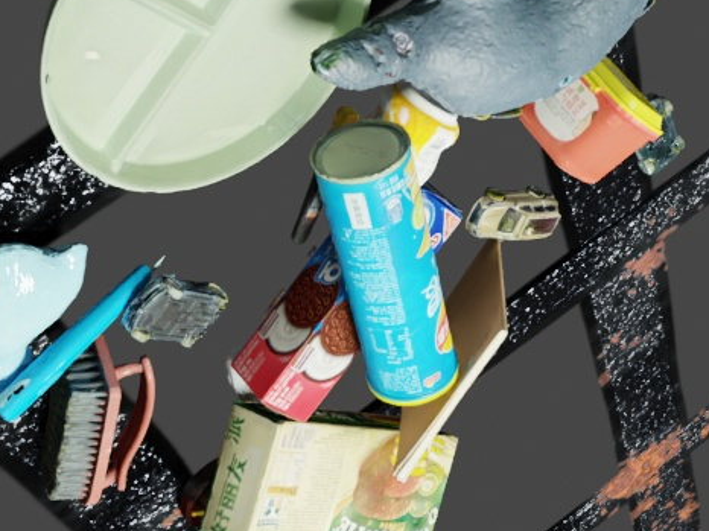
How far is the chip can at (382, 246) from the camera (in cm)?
99.3
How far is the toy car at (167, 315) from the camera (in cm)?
100.3
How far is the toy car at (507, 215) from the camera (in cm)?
117.8
